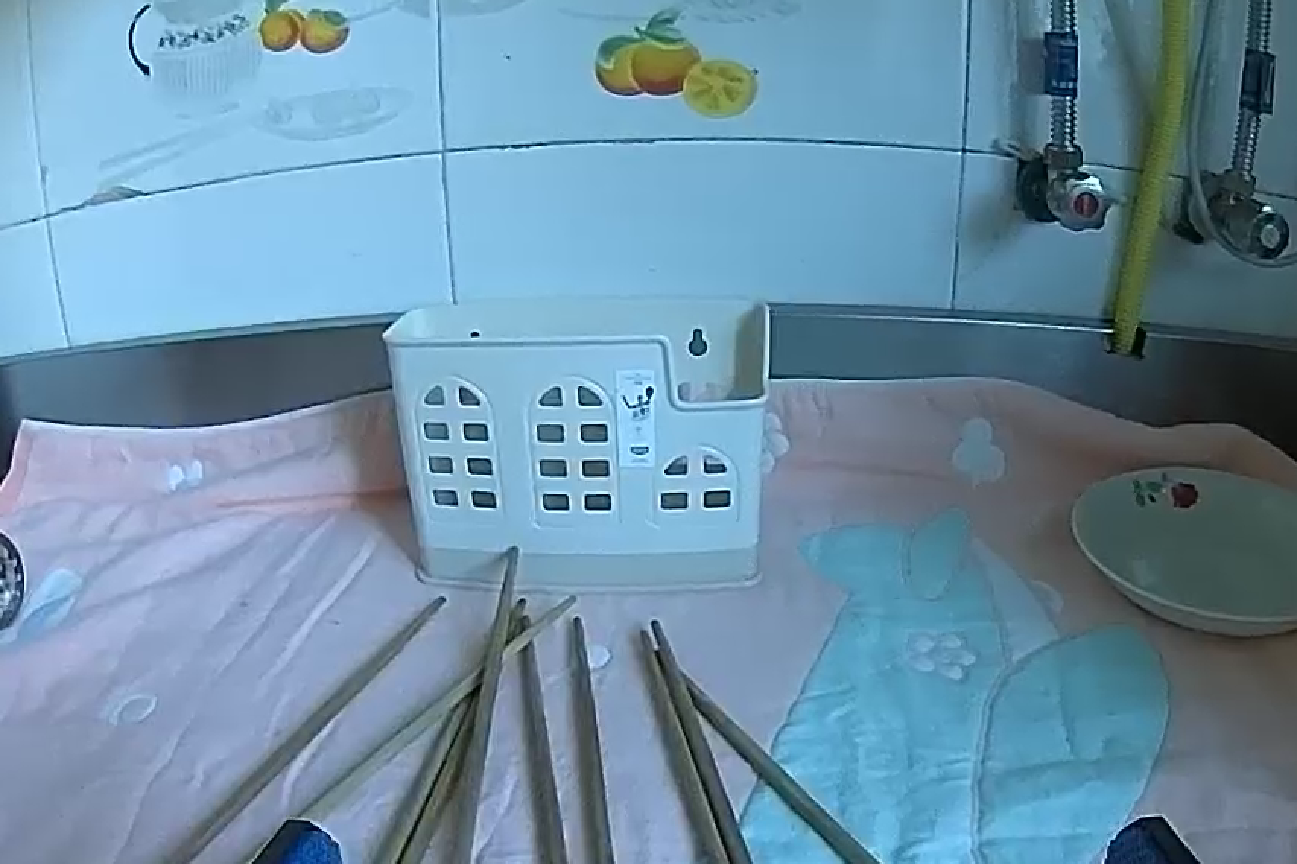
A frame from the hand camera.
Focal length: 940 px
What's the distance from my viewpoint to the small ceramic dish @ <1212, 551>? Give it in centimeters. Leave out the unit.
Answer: 52.0
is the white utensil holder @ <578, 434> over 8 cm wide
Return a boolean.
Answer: True
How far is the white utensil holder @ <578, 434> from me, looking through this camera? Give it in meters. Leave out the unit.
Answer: 0.461
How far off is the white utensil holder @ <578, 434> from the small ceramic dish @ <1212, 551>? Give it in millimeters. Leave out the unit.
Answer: 383
